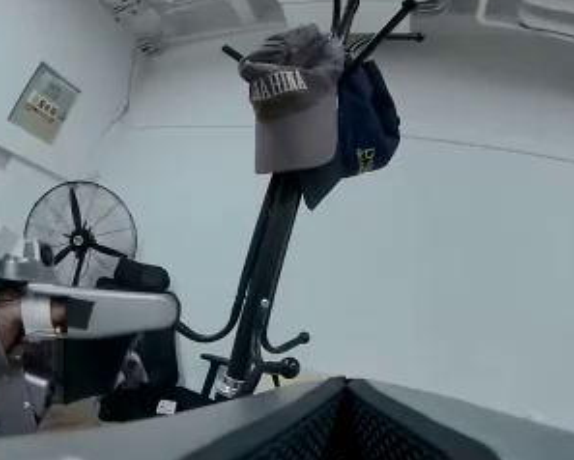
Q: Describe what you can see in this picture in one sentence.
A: A tilted view of a white-walled room shows a black stand with a grey cap and a dark blue cap hanging on it, a fan and part of a robotic arm at the left, and a framed picture on the wall.
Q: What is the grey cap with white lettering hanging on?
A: The grey cap is hanging on the black coat stand.
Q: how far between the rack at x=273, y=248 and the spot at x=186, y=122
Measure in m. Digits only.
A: 2.21
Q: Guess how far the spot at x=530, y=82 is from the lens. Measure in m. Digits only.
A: 1.31
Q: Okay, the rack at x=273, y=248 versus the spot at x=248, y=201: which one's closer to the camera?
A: rack at x=273, y=248
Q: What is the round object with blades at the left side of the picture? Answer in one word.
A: Fan
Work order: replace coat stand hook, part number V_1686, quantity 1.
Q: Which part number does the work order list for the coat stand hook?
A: The work order lists part number V_1686.
